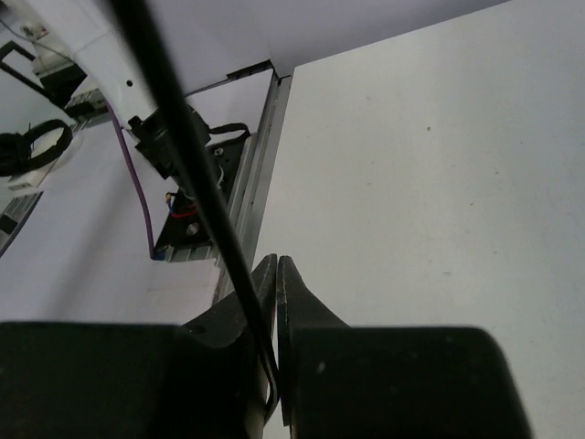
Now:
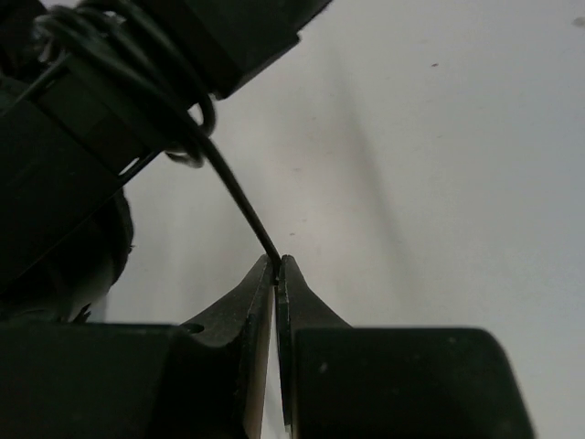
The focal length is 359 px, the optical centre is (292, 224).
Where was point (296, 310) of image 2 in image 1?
on the gripper
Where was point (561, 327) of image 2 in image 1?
out of view
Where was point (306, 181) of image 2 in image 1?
[443, 291]
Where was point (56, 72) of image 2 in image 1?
moved
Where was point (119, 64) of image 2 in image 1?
moved
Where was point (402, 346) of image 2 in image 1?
on the gripper
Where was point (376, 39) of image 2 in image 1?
[544, 99]
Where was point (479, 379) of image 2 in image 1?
on the gripper
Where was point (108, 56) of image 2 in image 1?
moved
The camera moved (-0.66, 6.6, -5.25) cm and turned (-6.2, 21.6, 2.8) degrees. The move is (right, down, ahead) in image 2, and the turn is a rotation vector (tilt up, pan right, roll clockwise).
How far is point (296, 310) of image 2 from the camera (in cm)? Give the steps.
In image 1: it moves with the camera, so can't triangulate
Depth ≈ 8.9 cm
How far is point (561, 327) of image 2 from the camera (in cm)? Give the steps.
In image 1: out of view, so can't triangulate
Depth ≈ 29.6 cm
